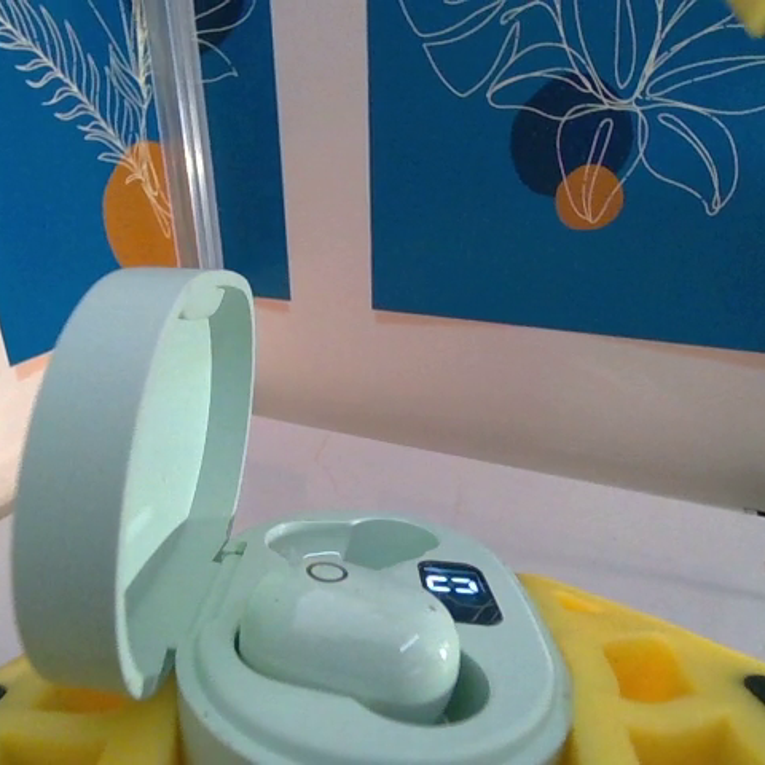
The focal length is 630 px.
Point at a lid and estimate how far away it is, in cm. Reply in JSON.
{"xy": [91, 545], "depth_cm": 4.9}
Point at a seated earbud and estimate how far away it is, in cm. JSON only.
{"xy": [327, 625], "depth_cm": 6.1}
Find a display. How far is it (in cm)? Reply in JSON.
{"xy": [459, 585], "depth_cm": 7.7}
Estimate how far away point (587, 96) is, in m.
0.562
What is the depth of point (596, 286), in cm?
61.7
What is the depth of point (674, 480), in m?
0.653
